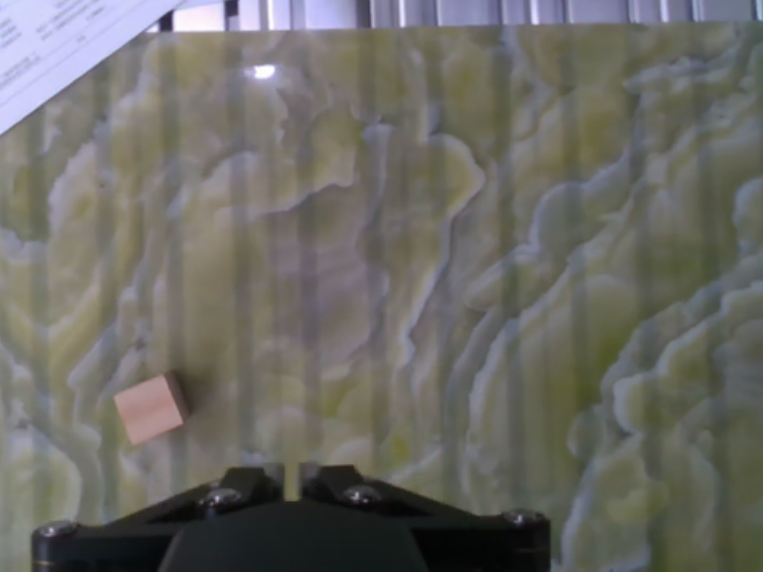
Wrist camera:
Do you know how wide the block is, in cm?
3.4
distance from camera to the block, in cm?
40.0
